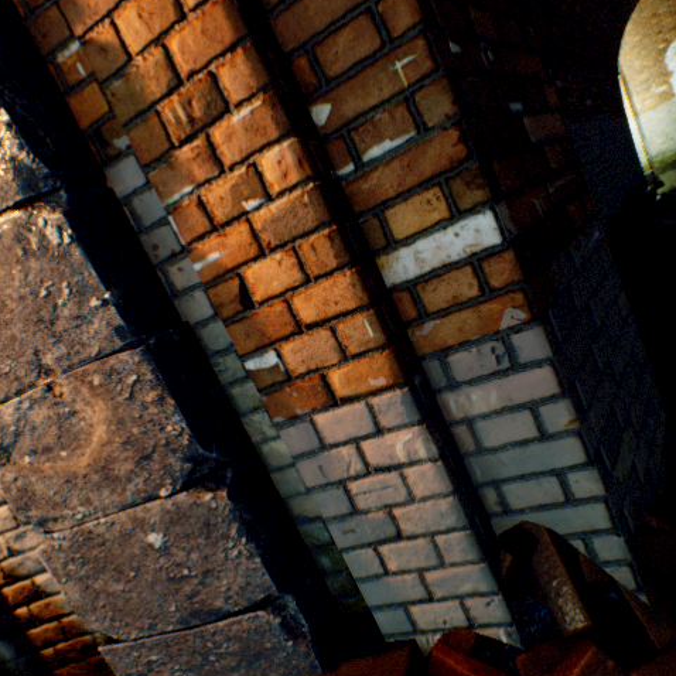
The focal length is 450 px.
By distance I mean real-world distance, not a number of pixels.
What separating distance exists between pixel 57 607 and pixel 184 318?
1.25 meters

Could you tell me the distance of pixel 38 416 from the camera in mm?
1250

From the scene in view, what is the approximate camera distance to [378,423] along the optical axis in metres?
1.03

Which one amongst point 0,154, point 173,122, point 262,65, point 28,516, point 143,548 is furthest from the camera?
point 28,516

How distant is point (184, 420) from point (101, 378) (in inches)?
9.0

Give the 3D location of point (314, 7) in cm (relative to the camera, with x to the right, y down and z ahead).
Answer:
(-5, -70, 95)

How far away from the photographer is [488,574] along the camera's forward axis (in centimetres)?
105

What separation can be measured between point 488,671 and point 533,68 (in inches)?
67.0

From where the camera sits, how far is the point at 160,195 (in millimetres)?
1051

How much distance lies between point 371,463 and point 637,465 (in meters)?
0.83

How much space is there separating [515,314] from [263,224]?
0.59 m

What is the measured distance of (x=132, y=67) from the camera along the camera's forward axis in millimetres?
979

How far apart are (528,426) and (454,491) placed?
24 centimetres

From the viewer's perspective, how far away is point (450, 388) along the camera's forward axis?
110 cm

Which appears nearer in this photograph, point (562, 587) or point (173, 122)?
point (173, 122)

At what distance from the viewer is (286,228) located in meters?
0.96

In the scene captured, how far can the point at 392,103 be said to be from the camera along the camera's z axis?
95 cm

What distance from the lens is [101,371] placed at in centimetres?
115

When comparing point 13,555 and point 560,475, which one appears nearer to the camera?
point 560,475

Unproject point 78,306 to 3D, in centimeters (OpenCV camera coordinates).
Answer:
(-59, -8, 112)

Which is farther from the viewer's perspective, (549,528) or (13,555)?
(13,555)

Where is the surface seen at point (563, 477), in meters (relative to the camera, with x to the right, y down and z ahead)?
(0.55, 0.34, 1.06)

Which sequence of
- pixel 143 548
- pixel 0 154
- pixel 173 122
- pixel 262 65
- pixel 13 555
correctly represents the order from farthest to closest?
pixel 13 555 → pixel 143 548 → pixel 0 154 → pixel 173 122 → pixel 262 65
